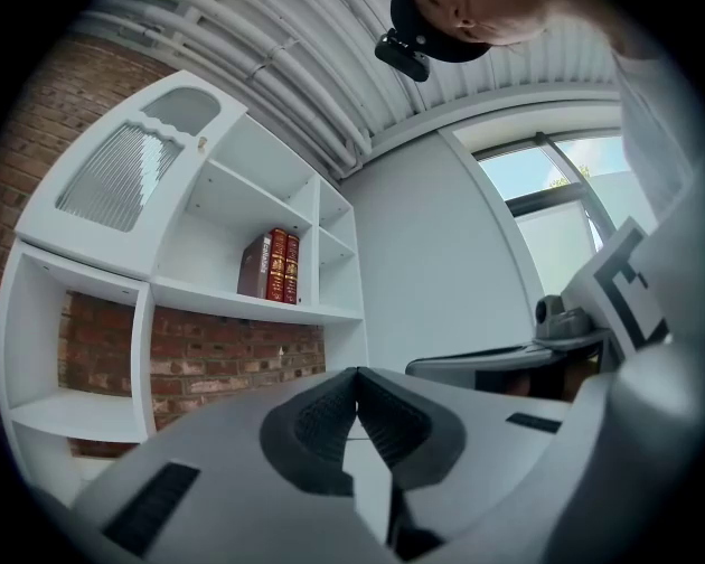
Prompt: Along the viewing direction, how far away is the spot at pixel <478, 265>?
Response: About 747 mm from the camera.

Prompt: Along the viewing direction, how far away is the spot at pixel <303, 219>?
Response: About 550 mm from the camera.

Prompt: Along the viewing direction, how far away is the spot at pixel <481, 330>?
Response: About 669 mm from the camera.

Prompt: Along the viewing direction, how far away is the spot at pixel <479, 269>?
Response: About 741 mm from the camera.

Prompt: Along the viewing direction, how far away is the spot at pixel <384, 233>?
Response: About 1113 mm from the camera.

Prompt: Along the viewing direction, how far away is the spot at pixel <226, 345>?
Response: About 485 mm from the camera.

